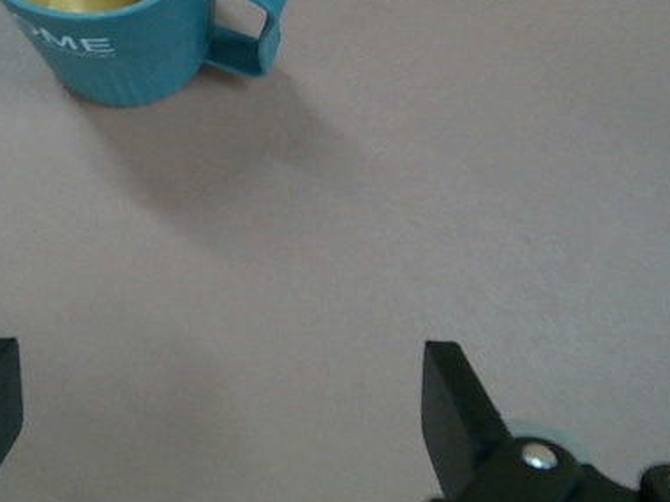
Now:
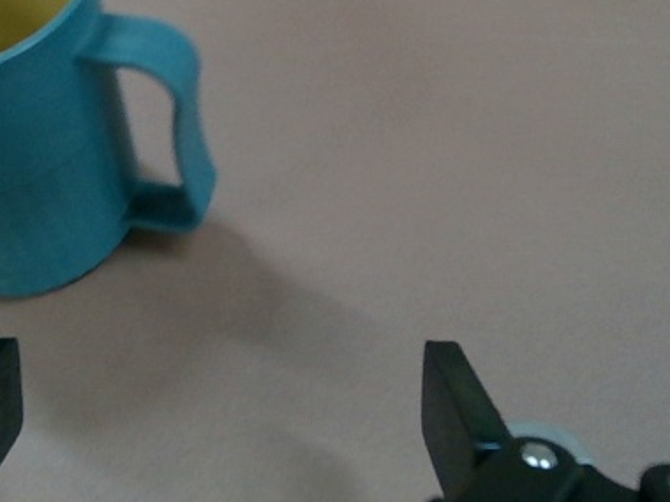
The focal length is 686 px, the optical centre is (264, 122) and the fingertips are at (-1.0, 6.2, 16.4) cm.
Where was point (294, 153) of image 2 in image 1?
[341, 10]
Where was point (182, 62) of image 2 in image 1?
out of view
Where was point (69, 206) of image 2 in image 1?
[171, 62]
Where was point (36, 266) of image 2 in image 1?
[139, 93]
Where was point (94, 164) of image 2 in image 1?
[194, 37]
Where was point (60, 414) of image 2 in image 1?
[152, 195]
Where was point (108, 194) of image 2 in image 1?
[197, 49]
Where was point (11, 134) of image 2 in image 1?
[148, 35]
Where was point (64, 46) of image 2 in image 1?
out of view
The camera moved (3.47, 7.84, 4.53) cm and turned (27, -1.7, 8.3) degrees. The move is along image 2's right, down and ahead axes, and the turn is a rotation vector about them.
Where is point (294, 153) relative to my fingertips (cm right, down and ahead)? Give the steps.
Match in image 1: (341, 10)
Lens distortion: small
Corrected for the turn = (341, 10) rotated by (-27, 1.7, -8.3) degrees = (372, 328)
Parallax in y = 328 − 153 = 175 px
Pixels from centre = 328 − 122 = 206 px
Depth = (focal length × move down − pixels from centre × move ahead) ÷ parallax = (686 × 7.84 − 206 × 4.53) ÷ 175 = (5378.24 − 933.18) ÷ 175 = 4445.06 ÷ 175 = 25.4 cm
Right of the camera = (x − centre x) × depth ÷ focal length = (294 − 264) × 25.4 ÷ 686 = 1.1 cm
Down from the camera = (y − centre y) × depth ÷ focal length = (153 − 122) × 25.4 ÷ 686 = 1.1 cm
From the fingertips = (right, down, depth) − fingertips = (1.1, 1.1, 25.4) − (-1.0, 6.2, 16.4) = (2.1, -5.1, 9.0) cm
Is that point where the fingertips would close? no
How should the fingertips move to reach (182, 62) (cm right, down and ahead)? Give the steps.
Match in image 1: out of view, so can't triangulate
Depth ≈ 17.8 cm
Right of the camera = (x − centre x) × depth ÷ focal length = (182 − 264) × 17.8 ÷ 686 = -2.1 cm
Down from the camera = (y − centre y) × depth ÷ focal length = (62 − 122) × 17.8 ÷ 686 = -1.6 cm
From the fingertips = (right, down, depth) − fingertips = (-2.1, -1.6, 17.8) − (-1.0, 6.2, 16.4) = (-1.1, -7.8, 1.4) cm
Is that point where the fingertips would close? no
